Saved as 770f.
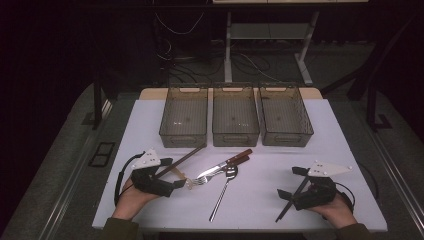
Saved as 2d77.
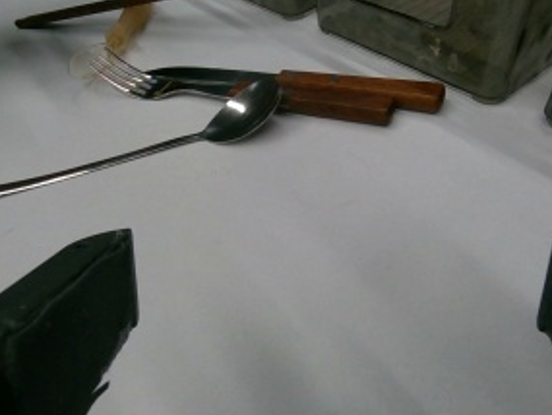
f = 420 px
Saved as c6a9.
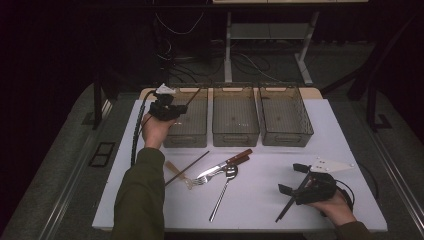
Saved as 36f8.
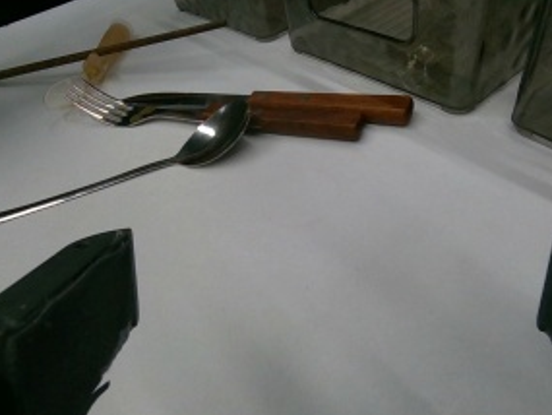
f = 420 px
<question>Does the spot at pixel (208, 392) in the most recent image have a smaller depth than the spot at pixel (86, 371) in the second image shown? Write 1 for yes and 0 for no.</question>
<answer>0</answer>
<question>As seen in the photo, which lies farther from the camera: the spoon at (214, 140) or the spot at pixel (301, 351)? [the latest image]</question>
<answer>The spoon at (214, 140)</answer>
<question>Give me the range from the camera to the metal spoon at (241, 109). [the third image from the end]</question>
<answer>22.7 cm</answer>
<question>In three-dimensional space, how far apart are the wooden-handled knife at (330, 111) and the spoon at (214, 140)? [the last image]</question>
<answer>6.5 cm</answer>
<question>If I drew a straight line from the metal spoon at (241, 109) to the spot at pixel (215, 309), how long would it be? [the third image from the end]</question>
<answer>11.1 cm</answer>
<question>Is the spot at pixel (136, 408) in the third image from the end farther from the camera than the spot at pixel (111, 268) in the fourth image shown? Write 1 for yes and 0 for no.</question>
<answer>1</answer>
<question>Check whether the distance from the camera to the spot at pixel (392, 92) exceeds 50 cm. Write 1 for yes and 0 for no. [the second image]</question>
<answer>0</answer>
